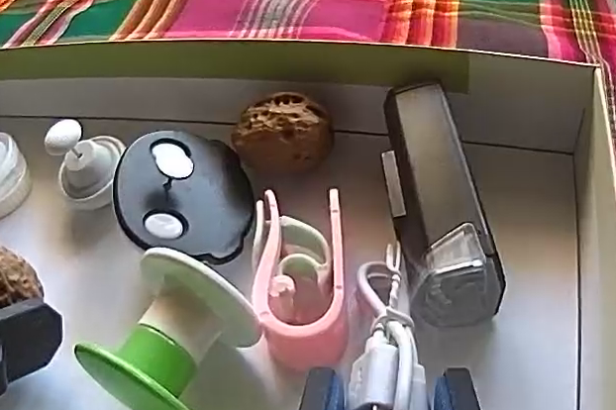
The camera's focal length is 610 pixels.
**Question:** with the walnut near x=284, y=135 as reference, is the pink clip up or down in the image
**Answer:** down

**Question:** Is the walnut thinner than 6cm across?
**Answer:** Yes

